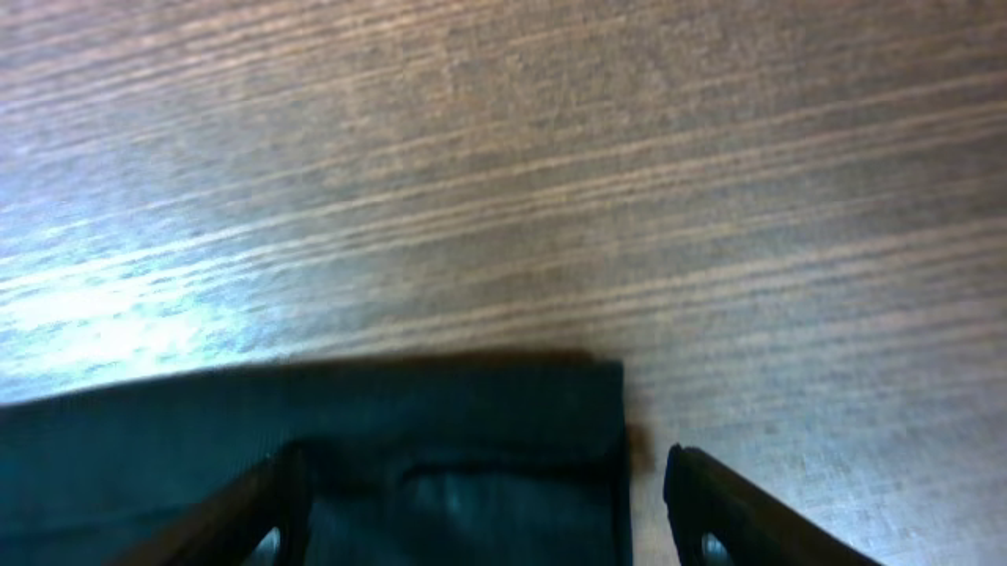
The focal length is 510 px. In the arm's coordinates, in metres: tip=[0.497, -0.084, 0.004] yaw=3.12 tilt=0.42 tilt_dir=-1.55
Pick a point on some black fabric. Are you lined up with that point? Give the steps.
Black fabric: at (480, 480)
Going straight down, the gripper lands at: (499, 448)
Error right in the picture ≈ -0.004 m
Error up in the picture ≈ -0.007 m
Picture right, in the arm's axes = (cos(yaw), sin(yaw)) = (cos(3.12), sin(3.12)) = (-1.000, 0.022)
Picture up, in the arm's axes = (-sin(yaw), cos(yaw)) = (-0.022, -1.000)
Move = error right × picture right + error up × picture up = -0.004 × (-1.000, 0.022) + (-0.007) × (-0.022, -1.000) = (0.004, 0.007) m
New position = tip + move = (0.497, -0.084) + (0.004, 0.007) = (0.501, -0.077) m
Length of the move = √(0.004² + 0.007²) = 0.008 m
Lined up (within 0.02 m)? 0.008 < 0.02, so yes
